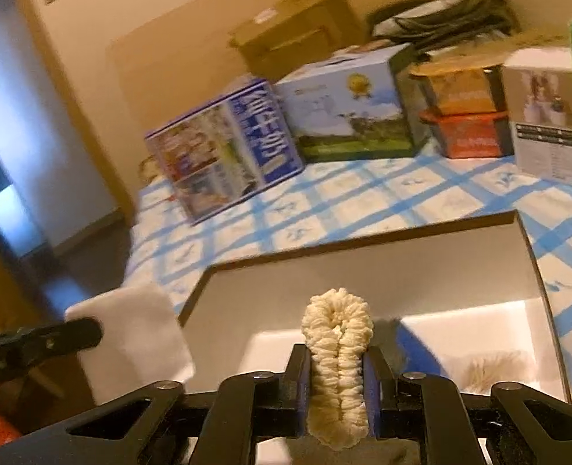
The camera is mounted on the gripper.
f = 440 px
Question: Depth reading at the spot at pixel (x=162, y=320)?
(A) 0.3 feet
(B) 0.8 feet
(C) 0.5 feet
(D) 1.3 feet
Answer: B

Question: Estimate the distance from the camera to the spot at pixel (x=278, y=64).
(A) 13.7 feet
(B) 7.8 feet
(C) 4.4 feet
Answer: C

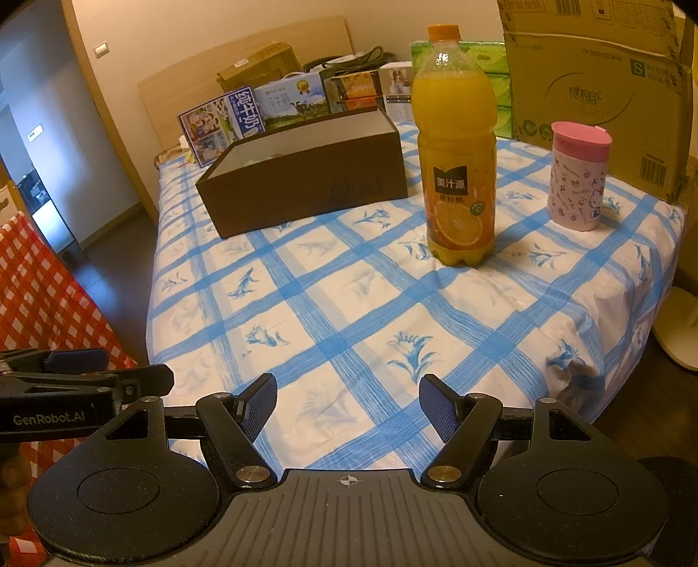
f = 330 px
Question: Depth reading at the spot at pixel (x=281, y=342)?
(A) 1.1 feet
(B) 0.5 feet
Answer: A

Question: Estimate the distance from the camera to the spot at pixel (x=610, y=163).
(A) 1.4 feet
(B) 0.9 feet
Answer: A

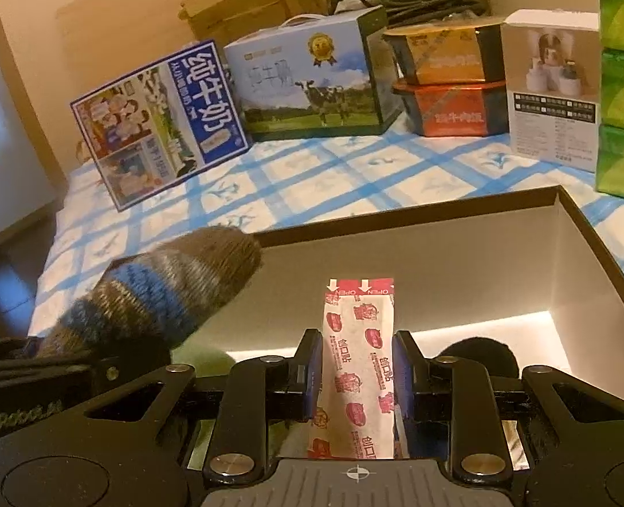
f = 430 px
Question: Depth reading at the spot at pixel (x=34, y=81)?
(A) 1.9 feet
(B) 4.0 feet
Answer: B

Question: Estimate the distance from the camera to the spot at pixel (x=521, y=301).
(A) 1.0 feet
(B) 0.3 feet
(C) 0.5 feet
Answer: A

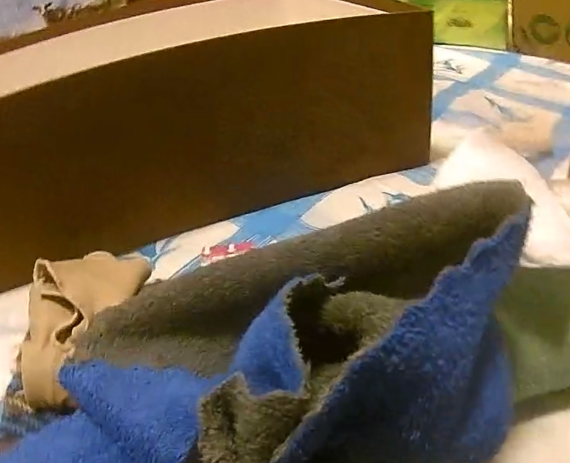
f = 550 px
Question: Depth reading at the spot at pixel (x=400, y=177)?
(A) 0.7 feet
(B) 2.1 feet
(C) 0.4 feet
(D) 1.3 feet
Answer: D

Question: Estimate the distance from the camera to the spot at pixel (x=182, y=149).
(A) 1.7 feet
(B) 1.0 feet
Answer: B

